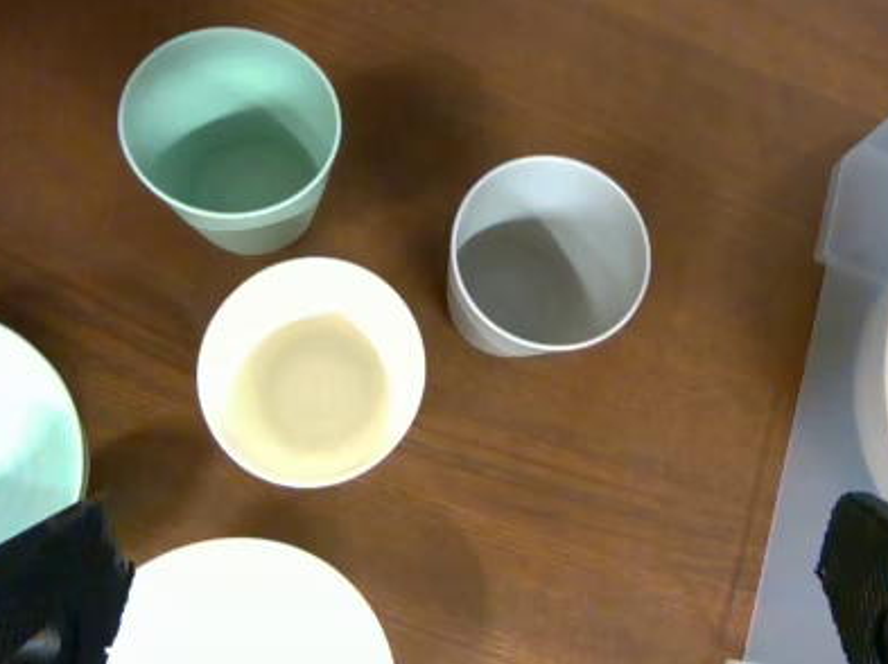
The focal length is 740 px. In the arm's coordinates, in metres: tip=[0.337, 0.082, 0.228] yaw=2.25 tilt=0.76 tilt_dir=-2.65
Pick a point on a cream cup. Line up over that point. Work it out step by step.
Cream cup: at (310, 371)
Going straight down, the gripper lands at: (381, 505)
Offset right in the picture ≈ -0.034 m
Offset up in the picture ≈ 0.057 m
Picture right, in the arm's axes = (cos(yaw), sin(yaw)) = (cos(2.25), sin(2.25)) = (-0.628, 0.778)
Picture up, in the arm's axes = (-sin(yaw), cos(yaw)) = (-0.778, -0.628)
Move = offset right * picture right + offset up * picture up = -0.034 * (-0.628, 0.778) + 0.057 * (-0.778, -0.628) = (-0.023, -0.062) m
Goal = tip + move = (0.337, 0.082) + (-0.023, -0.062) = (0.314, 0.020) m
Length of the move = sqrt((-0.023)^2 + (-0.062)^2) = 0.066 m
Lined up before the move (within 0.02 m)? 0.066 >= 0.02, so no
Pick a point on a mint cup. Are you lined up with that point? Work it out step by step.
Mint cup: at (233, 138)
Going straight down, the gripper lands at: (381, 505)
Offset right in the picture ≈ -0.076 m
Offset up in the picture ≈ 0.160 m
Picture right, in the arm's axes = (cos(yaw), sin(yaw)) = (cos(2.25), sin(2.25)) = (-0.628, 0.778)
Picture up, in the arm's axes = (-sin(yaw), cos(yaw)) = (-0.778, -0.628)
Move = offset right * picture right + offset up * picture up = -0.076 * (-0.628, 0.778) + 0.160 * (-0.778, -0.628) = (-0.077, -0.160) m
Goal = tip + move = (0.337, 0.082) + (-0.077, -0.160) = (0.260, -0.078) m
Length of the move = sqrt((-0.077)^2 + (-0.160)^2) = 0.178 m
Lined up (within 0.02 m)? 0.178 >= 0.02, so no
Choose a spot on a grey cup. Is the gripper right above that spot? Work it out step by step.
Grey cup: at (547, 254)
Going straight down, the gripper lands at: (381, 505)
Offset right in the picture ≈ 0.074 m
Offset up in the picture ≈ 0.117 m
Picture right, in the arm's axes = (cos(yaw), sin(yaw)) = (cos(2.25), sin(2.25)) = (-0.628, 0.778)
Picture up, in the arm's axes = (-sin(yaw), cos(yaw)) = (-0.778, -0.628)
Move = offset right * picture right + offset up * picture up = 0.074 * (-0.628, 0.778) + 0.117 * (-0.778, -0.628) = (-0.137, -0.016) m
Goal = tip + move = (0.337, 0.082) + (-0.137, -0.016) = (0.200, 0.066) m
Length of the move = sqrt((-0.137)^2 + (-0.016)^2) = 0.138 m
Lined up (within 0.02 m)? 0.138 >= 0.02, so no
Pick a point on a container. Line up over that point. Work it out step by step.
Container: at (886, 188)
Going straight down, the gripper lands at: (381, 505)
Offset right in the picture ≈ 0.228 m
Offset up in the picture ≈ 0.147 m
Picture right, in the arm's axes = (cos(yaw), sin(yaw)) = (cos(2.25), sin(2.25)) = (-0.628, 0.778)
Picture up, in the arm's axes = (-sin(yaw), cos(yaw)) = (-0.778, -0.628)
Move = offset right * picture right + offset up * picture up = 0.228 * (-0.628, 0.778) + 0.147 * (-0.778, -0.628) = (-0.258, 0.085) m
Goal = tip + move = (0.337, 0.082) + (-0.258, 0.085) = (0.079, 0.167) m
Length of the move = sqrt((-0.258)^2 + 0.085^2) = 0.272 m
Lined up before the move (within 0.02 m)? 0.272 >= 0.02, so no
